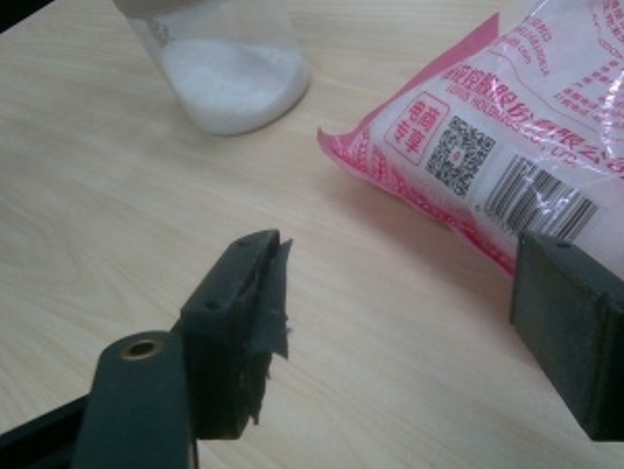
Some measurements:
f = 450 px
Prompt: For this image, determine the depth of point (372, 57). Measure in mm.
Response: Somewhere near 279 mm.

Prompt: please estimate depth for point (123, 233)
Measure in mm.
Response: Close to 246 mm.

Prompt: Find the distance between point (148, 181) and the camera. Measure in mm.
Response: I'd say 269 mm.

